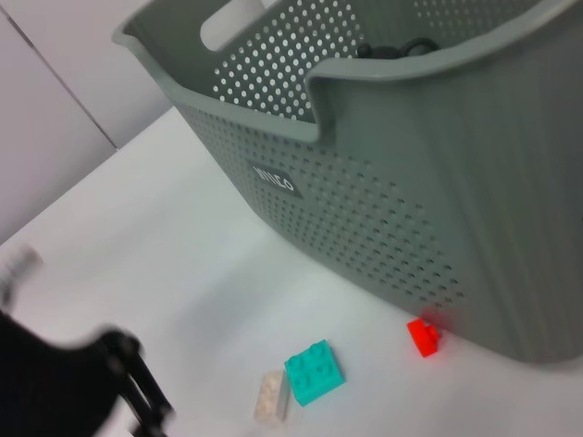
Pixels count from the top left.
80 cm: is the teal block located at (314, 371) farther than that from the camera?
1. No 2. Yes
1.
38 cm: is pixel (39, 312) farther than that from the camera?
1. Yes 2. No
1.
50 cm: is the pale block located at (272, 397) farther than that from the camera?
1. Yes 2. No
2.
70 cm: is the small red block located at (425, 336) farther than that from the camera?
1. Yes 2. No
2.
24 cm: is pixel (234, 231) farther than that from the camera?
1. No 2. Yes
2.
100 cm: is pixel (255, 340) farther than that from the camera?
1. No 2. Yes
1.
